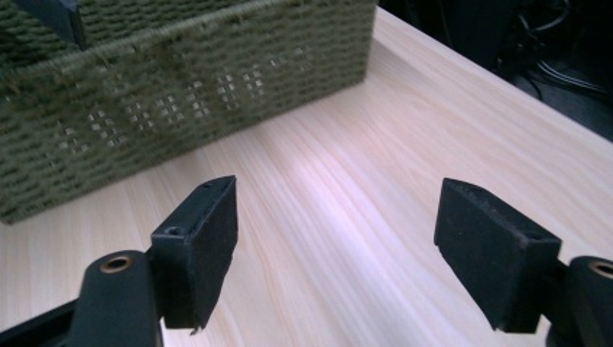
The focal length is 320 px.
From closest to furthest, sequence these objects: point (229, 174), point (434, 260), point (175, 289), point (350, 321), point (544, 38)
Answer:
point (175, 289)
point (350, 321)
point (434, 260)
point (229, 174)
point (544, 38)

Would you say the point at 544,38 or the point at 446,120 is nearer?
the point at 446,120

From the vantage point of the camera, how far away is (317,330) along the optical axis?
0.21 metres

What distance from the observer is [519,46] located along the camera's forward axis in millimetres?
1387

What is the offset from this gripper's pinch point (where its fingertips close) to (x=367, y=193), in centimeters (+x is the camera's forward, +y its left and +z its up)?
(16.6, -4.6, -1.1)

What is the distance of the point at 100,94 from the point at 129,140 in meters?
0.05

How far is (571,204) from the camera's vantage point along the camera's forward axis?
0.26 meters

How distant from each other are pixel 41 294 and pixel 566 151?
46.6 centimetres

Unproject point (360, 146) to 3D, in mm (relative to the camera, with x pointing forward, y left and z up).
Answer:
(312, -54, 26)

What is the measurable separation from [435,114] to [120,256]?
333 mm

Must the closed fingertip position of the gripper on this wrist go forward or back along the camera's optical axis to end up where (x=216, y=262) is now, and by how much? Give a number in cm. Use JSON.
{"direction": "back", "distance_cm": 3.4}

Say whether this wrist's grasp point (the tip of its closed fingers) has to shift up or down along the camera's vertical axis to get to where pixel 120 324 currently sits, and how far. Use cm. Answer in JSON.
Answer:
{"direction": "down", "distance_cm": 1.7}

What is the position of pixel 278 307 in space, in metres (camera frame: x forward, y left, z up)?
(0.222, 0.020, -0.095)

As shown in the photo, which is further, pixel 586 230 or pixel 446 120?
pixel 446 120

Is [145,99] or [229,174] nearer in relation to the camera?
[145,99]

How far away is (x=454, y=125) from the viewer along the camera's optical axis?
0.32 metres

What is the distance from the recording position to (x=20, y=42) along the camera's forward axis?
1.270 ft

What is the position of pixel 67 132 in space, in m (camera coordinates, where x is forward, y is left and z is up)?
(0.238, 0.182, 0.031)

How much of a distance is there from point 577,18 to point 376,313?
5.775ft

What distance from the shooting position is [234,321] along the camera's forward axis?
21.8 centimetres

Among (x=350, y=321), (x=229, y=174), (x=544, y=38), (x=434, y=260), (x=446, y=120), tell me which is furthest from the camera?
(x=544, y=38)

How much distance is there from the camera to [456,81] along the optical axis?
1.199 feet

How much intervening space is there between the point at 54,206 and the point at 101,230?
0.06 metres

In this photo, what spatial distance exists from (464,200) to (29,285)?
0.31 metres

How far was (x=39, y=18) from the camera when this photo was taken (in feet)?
0.42

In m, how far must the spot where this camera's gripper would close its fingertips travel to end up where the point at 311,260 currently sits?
0.14

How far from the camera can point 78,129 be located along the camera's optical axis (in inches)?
9.46
